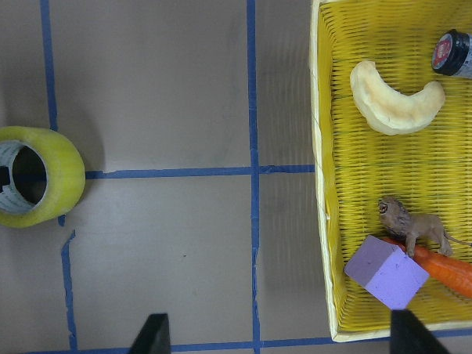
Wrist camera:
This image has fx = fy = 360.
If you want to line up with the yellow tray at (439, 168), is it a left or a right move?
Right.
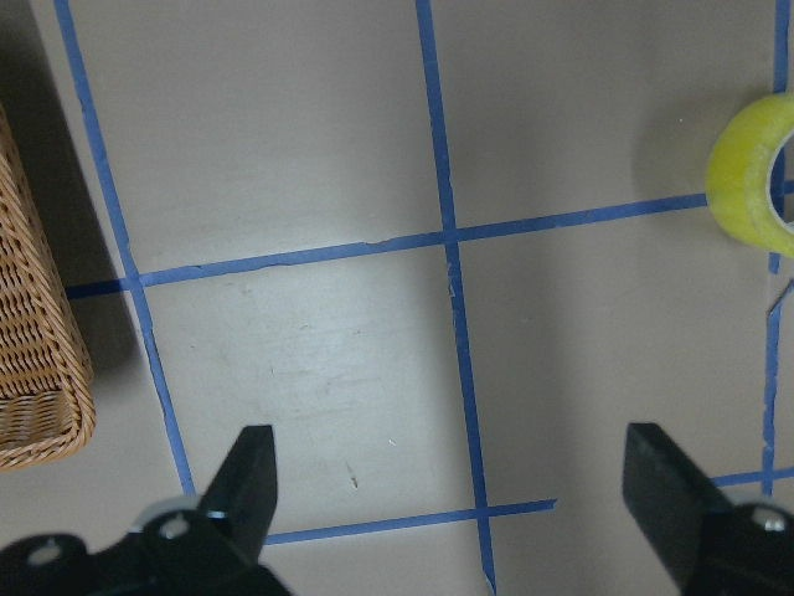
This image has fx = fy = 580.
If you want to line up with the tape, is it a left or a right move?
Right.
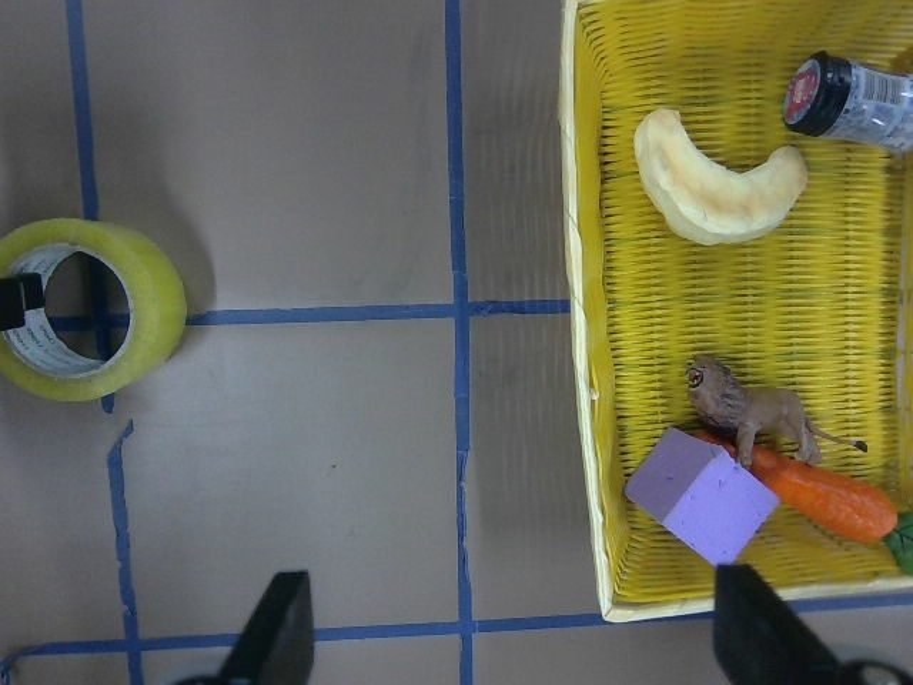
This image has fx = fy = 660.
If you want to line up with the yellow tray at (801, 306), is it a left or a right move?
Right.
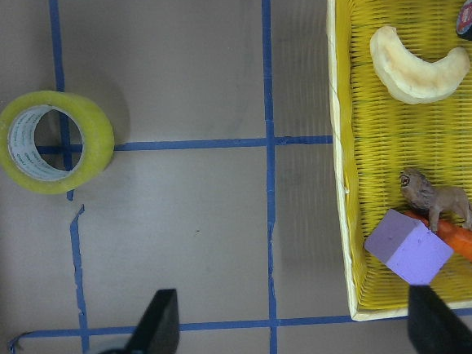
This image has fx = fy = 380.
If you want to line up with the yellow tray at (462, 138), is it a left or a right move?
Right.
